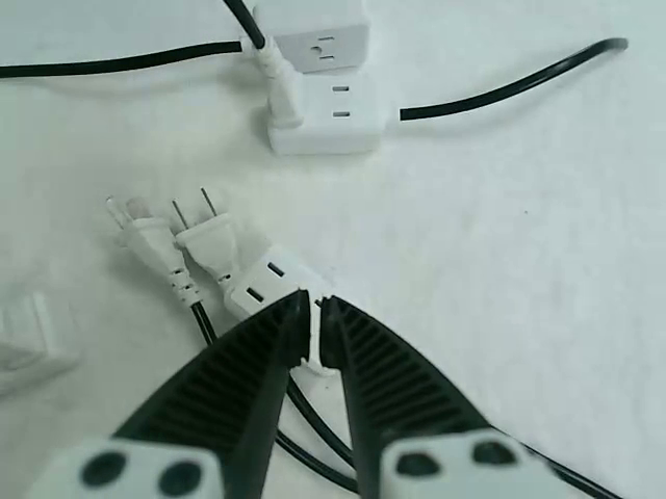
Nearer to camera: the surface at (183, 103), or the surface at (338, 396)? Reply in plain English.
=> The surface at (338, 396), it seems.
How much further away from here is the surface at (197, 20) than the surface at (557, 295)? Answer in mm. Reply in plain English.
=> The gap is 38 mm.
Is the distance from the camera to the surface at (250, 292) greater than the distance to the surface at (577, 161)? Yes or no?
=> No
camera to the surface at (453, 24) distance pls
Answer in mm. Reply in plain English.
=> It's 232 mm away.
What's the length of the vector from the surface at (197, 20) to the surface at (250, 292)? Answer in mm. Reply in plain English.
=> ~149 mm
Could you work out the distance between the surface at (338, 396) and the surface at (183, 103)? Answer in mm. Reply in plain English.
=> The distance is about 150 mm.
